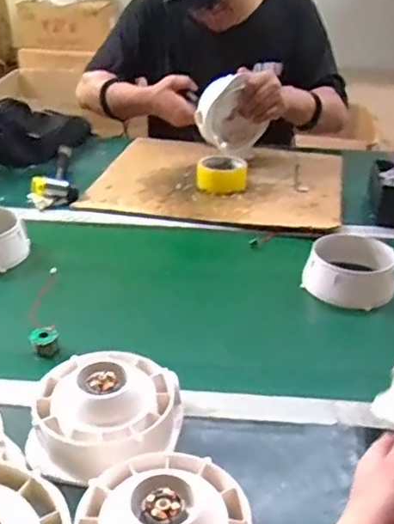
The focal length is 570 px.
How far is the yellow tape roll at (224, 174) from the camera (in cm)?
105.4
